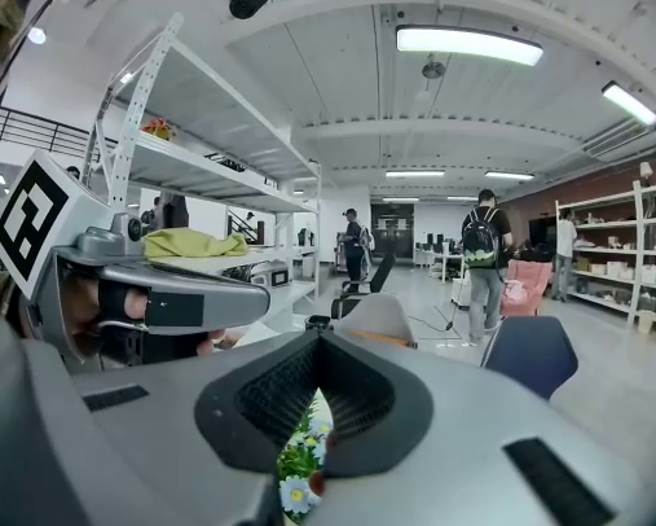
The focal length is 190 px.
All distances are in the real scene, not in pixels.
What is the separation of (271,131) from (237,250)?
89.3cm

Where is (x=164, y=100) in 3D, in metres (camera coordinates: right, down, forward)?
(-0.920, -0.890, 0.655)

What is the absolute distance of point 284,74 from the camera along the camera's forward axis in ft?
5.247

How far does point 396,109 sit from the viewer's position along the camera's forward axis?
2.236m

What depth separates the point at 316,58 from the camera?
1.397 m

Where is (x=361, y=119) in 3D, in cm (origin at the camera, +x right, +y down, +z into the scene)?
(56.3, -223.5, 257.5)

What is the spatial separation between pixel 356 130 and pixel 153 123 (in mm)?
2881

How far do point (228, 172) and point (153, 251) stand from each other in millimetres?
535

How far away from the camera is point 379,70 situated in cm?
153.2

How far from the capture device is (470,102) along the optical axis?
1.796 m

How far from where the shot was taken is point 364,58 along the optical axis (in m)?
1.376

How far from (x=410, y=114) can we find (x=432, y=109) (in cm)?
34.0

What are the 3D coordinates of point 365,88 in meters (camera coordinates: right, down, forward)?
(0.506, -2.153, 1.863)

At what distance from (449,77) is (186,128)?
2.744 m

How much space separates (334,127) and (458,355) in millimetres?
3637

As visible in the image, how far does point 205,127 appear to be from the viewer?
1.021m

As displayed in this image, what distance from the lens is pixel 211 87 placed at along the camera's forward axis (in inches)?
25.60

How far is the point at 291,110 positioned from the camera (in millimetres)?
2342
